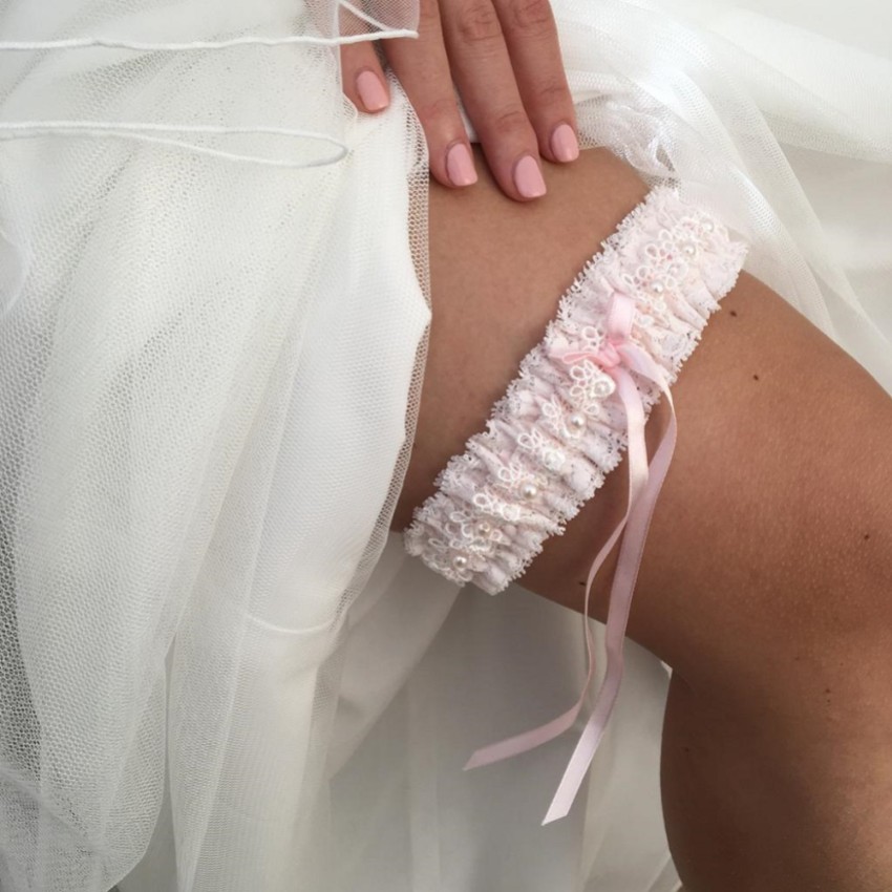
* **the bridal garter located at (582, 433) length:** 19.6 centimeters.
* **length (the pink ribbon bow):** 16.9 centimeters.
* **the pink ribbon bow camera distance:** 47.7 centimeters.
